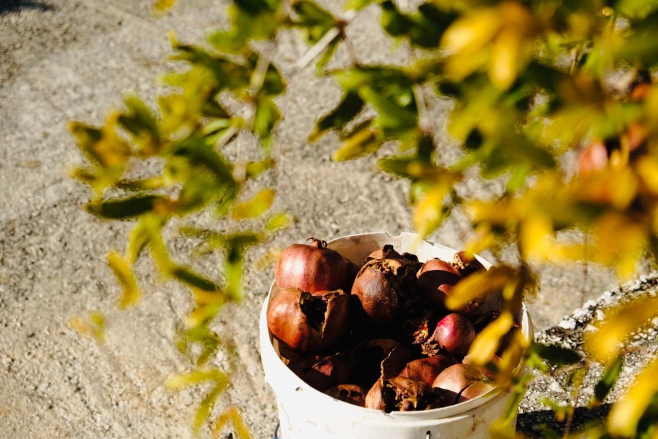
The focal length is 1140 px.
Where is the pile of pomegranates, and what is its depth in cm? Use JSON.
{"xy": [380, 327], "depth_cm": 126.2}
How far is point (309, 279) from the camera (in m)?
1.266
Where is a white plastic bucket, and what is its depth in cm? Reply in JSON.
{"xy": [362, 420], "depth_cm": 111.1}
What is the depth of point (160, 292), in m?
1.807
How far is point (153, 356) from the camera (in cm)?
168.0
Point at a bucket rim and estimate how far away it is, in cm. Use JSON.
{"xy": [371, 414], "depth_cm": 110.9}
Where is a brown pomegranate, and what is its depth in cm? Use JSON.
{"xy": [308, 318], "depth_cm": 120.4}
